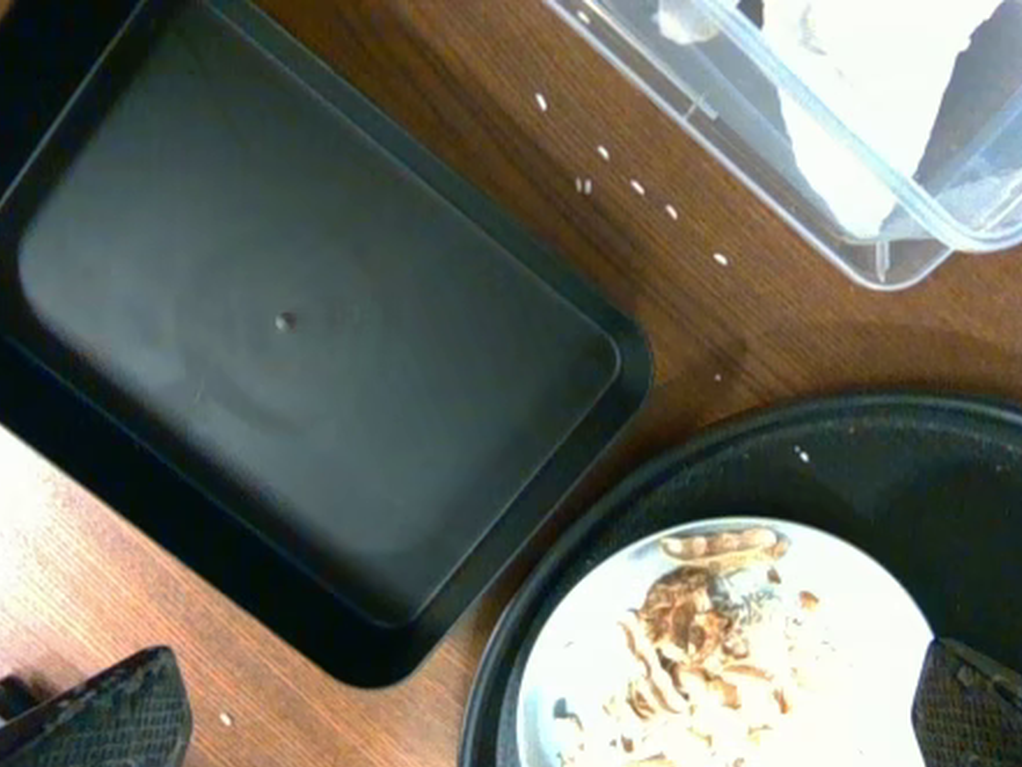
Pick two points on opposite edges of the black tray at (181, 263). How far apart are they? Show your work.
Actual size ≈ 19.4 cm
Edge pixels: (103, 497), (390, 121)
Size in pixels = sqrt((390 - 103)^2 + (497 - 121)^2) = 473 px
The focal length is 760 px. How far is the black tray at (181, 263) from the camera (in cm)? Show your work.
Distance from the camera = focal length * actual size / size in pixels = 760 * 19.4 / 473 = 31.2 cm
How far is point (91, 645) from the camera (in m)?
0.35
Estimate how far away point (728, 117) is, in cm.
31.1
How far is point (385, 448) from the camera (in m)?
0.33
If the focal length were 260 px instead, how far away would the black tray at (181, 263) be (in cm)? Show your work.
Distance from the camera = focal length * actual size / size in pixels = 260 * 19.4 / 473 = 10.7 cm
